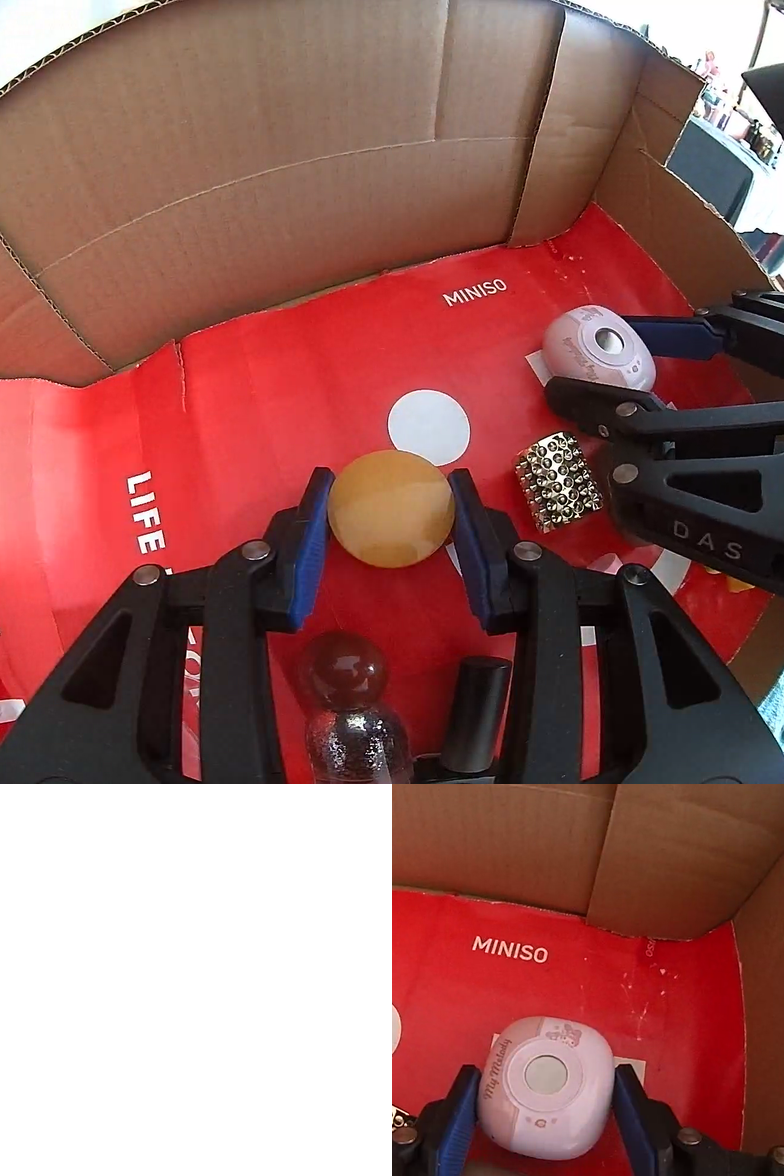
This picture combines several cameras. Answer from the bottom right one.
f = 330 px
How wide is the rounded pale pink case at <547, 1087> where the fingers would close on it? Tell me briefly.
The rounded pale pink case at <547, 1087>: about 42 mm.
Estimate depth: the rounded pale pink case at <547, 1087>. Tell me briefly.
Roughly 99 mm from the viewpoint.
